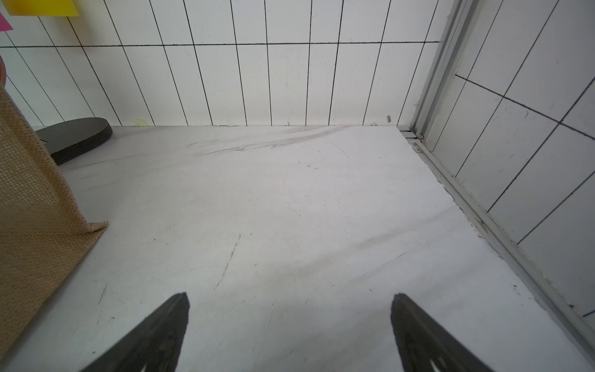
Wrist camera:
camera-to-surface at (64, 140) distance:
0.365 meters.
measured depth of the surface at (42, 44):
0.381 meters.
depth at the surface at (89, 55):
0.386 meters.
